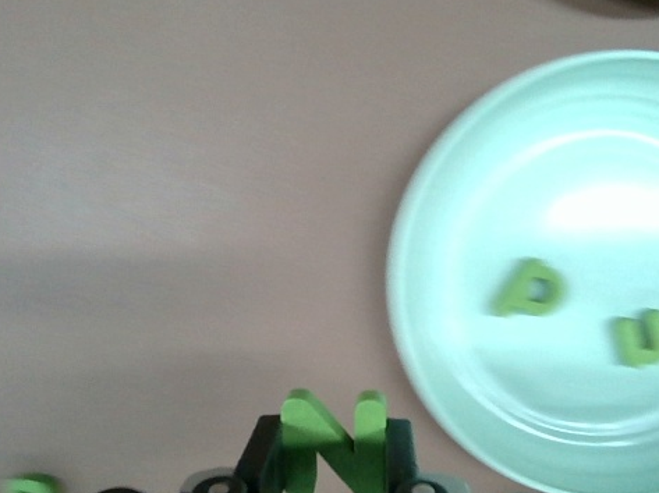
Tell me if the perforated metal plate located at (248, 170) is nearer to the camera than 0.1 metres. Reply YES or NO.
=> I can't find the perforated metal plate in this picture.
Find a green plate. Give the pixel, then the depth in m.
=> (438, 337), 0.247 metres
